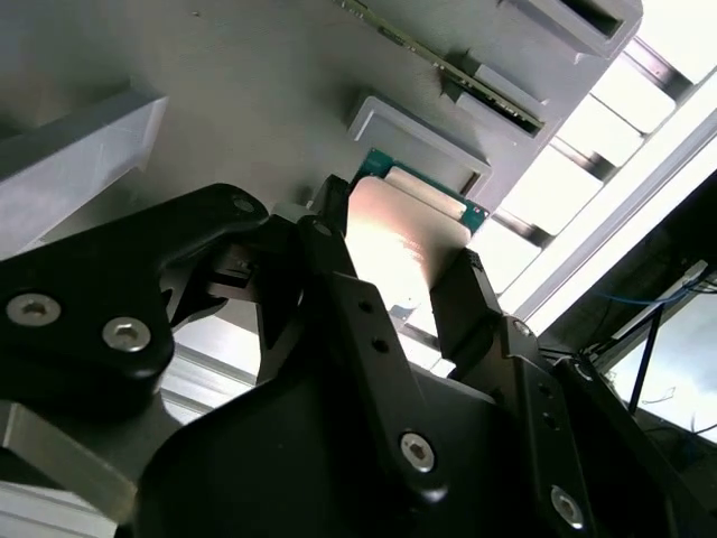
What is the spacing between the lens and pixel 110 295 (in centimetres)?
7.0

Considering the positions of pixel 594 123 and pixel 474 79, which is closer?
pixel 474 79

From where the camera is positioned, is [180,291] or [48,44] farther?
[48,44]

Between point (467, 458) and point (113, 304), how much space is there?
0.063m

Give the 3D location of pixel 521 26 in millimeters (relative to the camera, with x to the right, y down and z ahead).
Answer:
(59, -87, 159)

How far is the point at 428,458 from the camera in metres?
0.064

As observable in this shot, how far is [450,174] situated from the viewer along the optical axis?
0.577ft

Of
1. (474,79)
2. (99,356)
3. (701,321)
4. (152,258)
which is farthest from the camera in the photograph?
(701,321)

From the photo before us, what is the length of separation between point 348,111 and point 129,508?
0.153 metres

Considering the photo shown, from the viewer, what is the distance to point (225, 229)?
99 millimetres

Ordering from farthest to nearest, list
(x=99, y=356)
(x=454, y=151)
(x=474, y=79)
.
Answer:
(x=454, y=151), (x=474, y=79), (x=99, y=356)

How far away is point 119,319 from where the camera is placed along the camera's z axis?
6.7 cm

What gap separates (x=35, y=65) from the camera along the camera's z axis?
0.551ft

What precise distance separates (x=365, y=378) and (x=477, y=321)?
67mm

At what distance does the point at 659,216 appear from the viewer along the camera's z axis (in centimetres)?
20.4

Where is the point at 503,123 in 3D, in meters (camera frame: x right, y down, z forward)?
(0.051, -0.050, 0.154)

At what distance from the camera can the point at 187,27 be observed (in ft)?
0.526

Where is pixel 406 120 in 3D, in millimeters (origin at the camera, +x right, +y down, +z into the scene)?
(18, -54, 165)

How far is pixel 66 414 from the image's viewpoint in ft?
0.197

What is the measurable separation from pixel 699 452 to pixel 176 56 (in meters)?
2.004

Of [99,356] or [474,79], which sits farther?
[474,79]

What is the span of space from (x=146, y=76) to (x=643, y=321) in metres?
1.214

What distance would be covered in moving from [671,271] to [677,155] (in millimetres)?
1114
